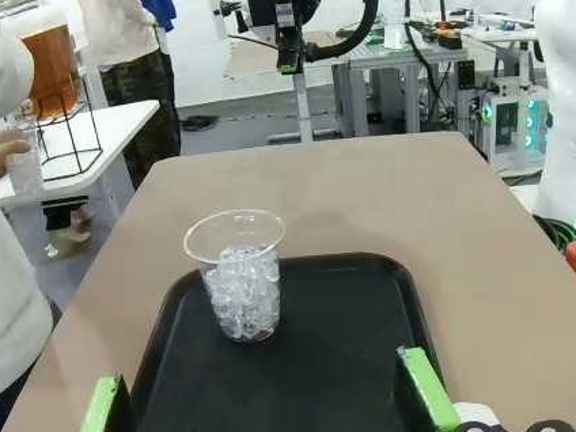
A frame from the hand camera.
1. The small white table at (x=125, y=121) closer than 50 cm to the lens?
Nope
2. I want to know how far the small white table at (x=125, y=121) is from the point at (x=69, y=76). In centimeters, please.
Just about 32.8 cm.
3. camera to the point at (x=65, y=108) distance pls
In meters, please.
Roughly 0.871 m from the viewpoint.
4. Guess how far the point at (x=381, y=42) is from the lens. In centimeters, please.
Around 237.7 cm.
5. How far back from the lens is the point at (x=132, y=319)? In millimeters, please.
Maybe 516 mm.
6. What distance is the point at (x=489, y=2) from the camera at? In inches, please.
Looks like 80.5 in.
